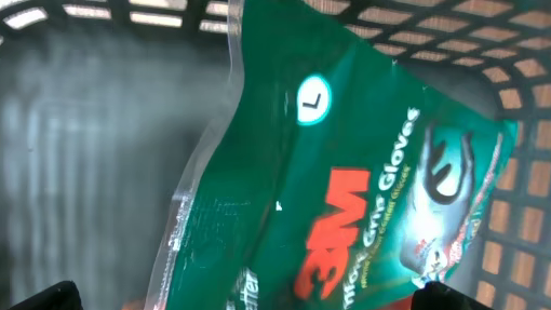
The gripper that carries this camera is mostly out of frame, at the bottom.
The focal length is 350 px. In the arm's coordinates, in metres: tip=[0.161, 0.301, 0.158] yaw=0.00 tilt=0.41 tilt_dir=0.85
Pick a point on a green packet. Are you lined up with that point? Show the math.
Green packet: pixel (330, 205)
Where the gripper would land: (232, 270)
Gap right in the picture ≈ 0.041 m
Gap up in the picture ≈ 0.016 m
Picture right, in the arm's axes = (cos(yaw), sin(yaw)) = (cos(0.00), sin(0.00)) = (1.000, 0.000)
Picture up, in the arm's axes = (-sin(yaw), cos(yaw)) = (0.000, 1.000)
Move = gap right * picture right + gap up * picture up = 0.041 * (1.000, 0.000) + 0.016 * (0.000, 1.000) = (0.041, 0.016) m
New position = tip + move = (0.161, 0.301) + (0.041, 0.016) = (0.202, 0.317) m
Length of the move = sqrt(0.041^2 + 0.016^2) = 0.044 m
Lined up (within 0.02 m)? 0.044 >= 0.02, so no
